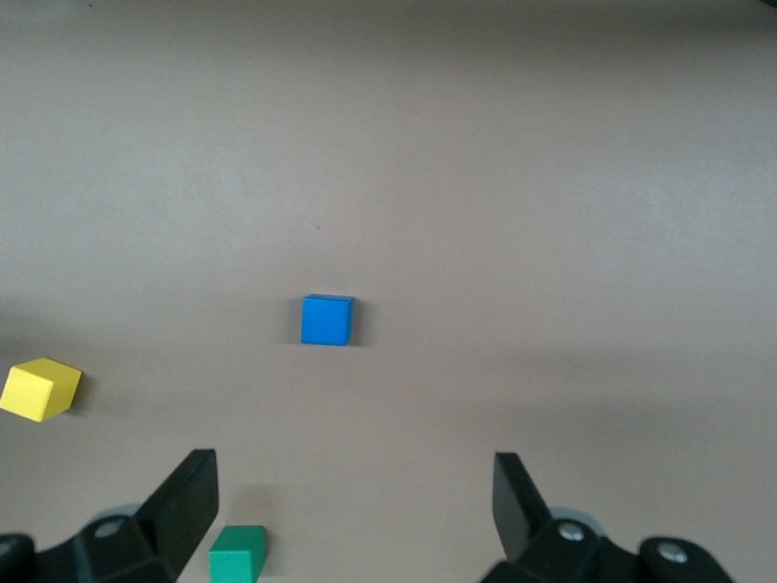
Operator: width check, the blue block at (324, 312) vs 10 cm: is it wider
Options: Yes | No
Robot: No
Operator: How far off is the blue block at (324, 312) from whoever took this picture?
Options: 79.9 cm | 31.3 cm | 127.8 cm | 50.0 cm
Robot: 50.0 cm
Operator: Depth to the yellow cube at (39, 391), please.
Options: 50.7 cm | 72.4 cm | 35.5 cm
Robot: 50.7 cm
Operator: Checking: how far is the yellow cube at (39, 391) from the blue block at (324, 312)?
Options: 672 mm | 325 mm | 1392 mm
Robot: 325 mm
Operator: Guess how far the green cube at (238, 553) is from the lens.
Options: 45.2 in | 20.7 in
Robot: 20.7 in
